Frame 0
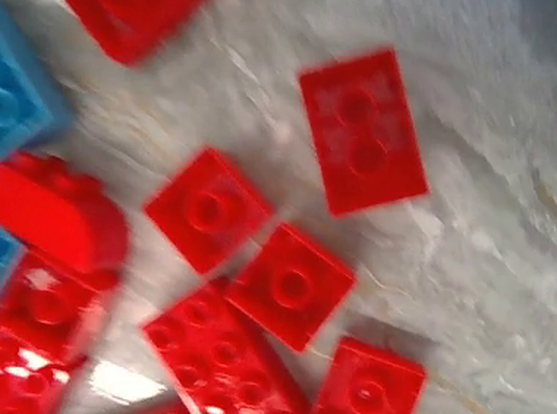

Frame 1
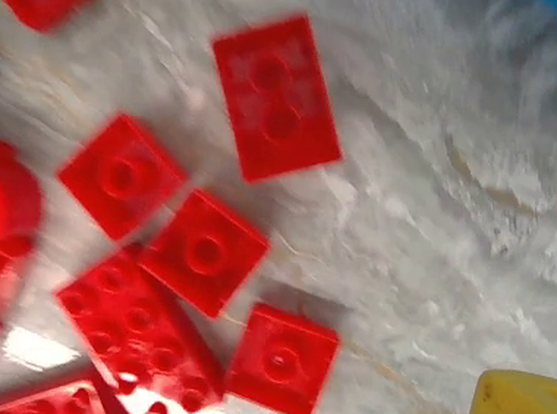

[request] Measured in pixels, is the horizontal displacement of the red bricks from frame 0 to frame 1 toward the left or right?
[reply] Left.
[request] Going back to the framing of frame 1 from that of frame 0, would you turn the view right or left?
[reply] Right.
